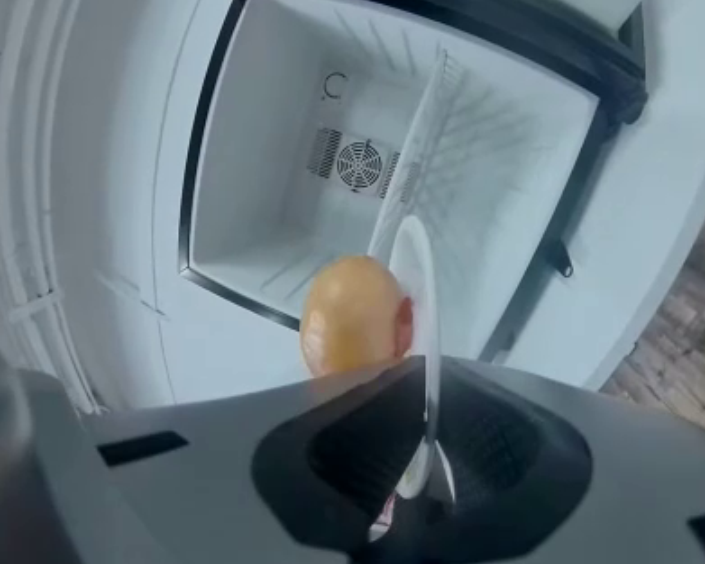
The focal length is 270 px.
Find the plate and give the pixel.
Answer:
(412, 291)

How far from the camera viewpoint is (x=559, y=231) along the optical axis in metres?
0.24

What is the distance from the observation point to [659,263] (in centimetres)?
12.2

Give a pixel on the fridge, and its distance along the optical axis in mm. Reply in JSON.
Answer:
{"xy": [289, 121], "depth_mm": 423}

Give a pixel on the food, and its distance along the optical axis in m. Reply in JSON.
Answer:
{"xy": [352, 318], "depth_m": 0.143}

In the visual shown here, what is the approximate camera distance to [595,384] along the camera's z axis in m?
0.18

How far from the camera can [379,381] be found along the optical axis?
0.319 feet

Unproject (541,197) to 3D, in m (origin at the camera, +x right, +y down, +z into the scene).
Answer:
(0.207, -0.089, 0.242)

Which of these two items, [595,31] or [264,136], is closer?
[595,31]

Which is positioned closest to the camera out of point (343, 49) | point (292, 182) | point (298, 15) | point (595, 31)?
point (595, 31)

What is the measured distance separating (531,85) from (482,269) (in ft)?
0.88

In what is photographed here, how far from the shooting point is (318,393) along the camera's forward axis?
3.53 inches

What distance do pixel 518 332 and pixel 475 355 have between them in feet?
0.22

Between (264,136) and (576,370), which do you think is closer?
(576,370)

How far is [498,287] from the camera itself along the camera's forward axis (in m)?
0.31

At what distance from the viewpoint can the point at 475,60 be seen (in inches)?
8.23

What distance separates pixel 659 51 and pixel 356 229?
53.3 cm

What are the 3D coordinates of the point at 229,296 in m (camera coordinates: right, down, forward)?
(-0.171, 0.023, 0.394)

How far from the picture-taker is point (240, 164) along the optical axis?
1.239 ft

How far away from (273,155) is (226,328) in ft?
3.61
